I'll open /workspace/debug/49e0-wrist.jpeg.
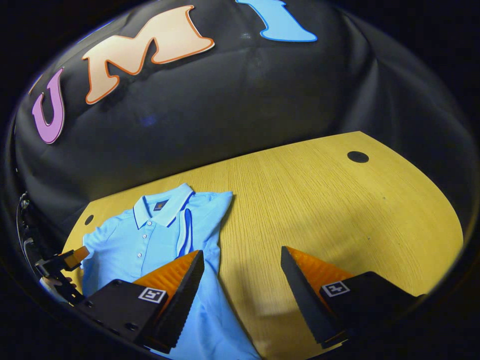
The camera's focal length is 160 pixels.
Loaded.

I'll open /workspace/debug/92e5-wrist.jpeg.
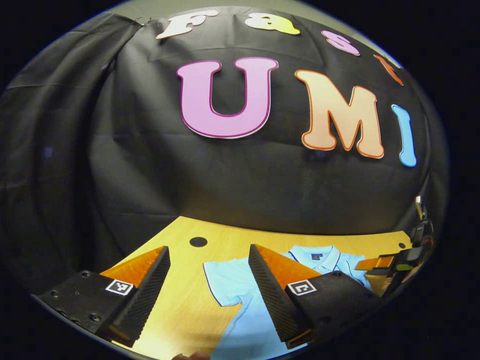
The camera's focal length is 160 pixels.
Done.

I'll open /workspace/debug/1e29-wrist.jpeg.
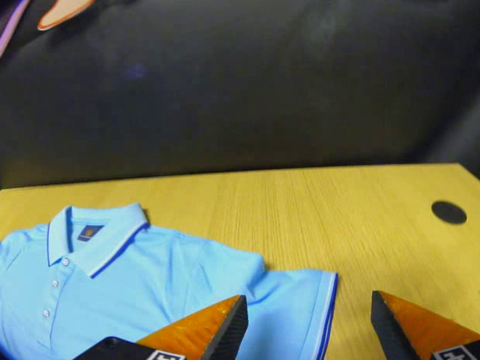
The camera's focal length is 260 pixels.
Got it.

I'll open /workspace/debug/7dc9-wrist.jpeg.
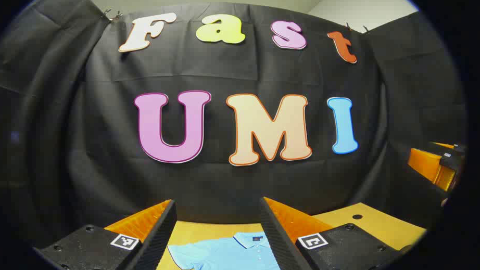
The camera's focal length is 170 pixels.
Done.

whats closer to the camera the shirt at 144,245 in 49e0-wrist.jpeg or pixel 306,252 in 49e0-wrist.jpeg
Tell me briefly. Pixel 306,252 in 49e0-wrist.jpeg is nearer.
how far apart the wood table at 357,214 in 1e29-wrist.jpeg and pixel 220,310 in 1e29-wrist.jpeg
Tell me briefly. ~22.1 centimeters
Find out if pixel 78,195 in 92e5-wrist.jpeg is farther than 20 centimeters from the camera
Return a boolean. True
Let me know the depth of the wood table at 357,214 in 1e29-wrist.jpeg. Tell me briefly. The camera is 27.3 centimeters from the wood table at 357,214 in 1e29-wrist.jpeg.
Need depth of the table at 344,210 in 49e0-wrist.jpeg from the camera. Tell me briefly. Somewhere near 21.3 centimeters.
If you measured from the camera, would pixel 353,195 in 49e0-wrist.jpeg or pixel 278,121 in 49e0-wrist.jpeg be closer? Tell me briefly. Pixel 353,195 in 49e0-wrist.jpeg is nearer the lens.
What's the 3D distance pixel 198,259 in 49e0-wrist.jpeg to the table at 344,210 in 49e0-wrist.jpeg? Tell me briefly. I get 22.7 centimeters.
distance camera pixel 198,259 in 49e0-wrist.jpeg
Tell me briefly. 11.8 centimeters or so.
